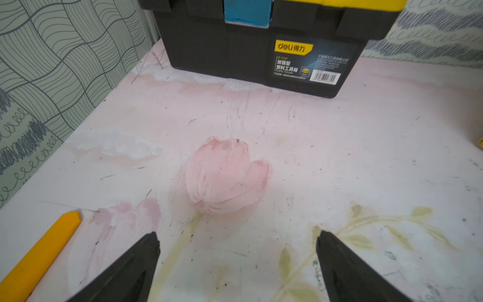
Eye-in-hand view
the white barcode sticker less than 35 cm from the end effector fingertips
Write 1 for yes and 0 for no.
1
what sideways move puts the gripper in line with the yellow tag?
Right by 7.1 cm.
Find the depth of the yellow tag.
25.8 cm.
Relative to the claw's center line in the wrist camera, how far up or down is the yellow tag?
Up by 9.9 cm.
